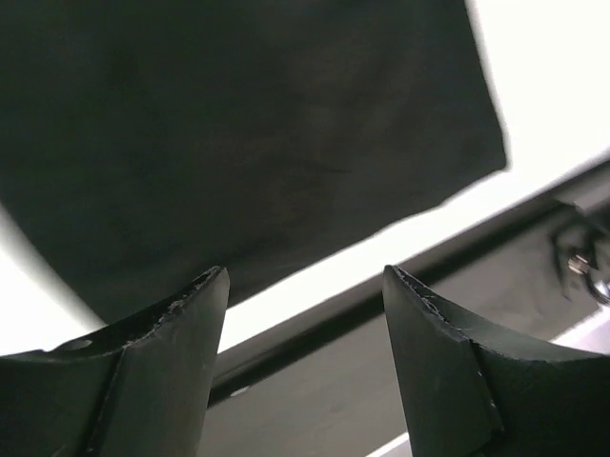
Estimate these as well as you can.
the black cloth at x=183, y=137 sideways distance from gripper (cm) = 6.4 to the left
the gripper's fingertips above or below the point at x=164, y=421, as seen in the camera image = above
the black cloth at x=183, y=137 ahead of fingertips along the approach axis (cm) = 9.0
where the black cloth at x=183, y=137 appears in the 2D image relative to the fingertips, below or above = above
